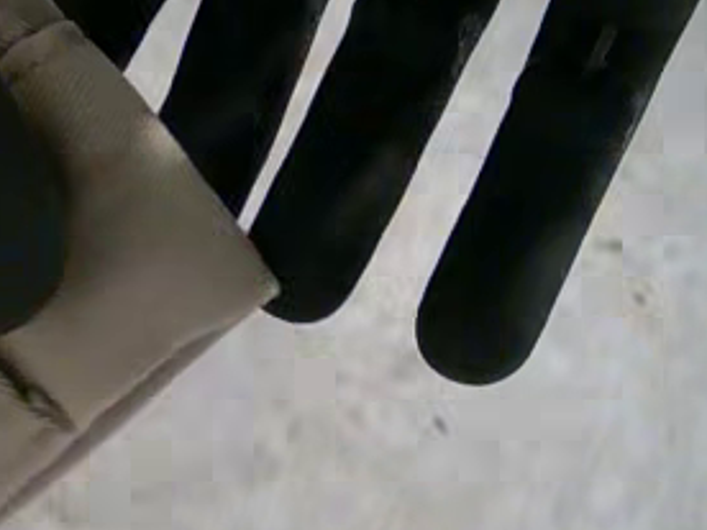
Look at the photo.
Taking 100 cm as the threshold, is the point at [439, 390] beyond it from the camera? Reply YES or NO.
NO
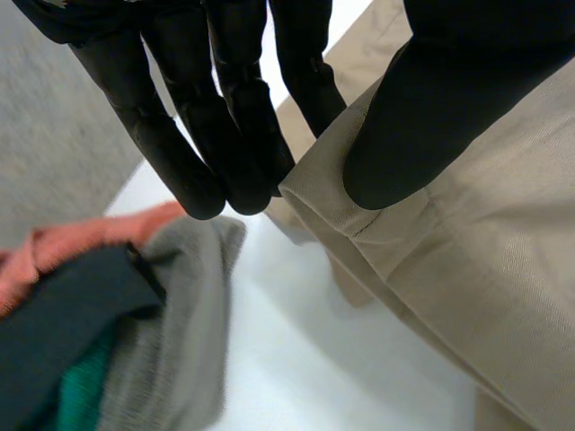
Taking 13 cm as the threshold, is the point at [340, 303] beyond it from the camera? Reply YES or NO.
YES
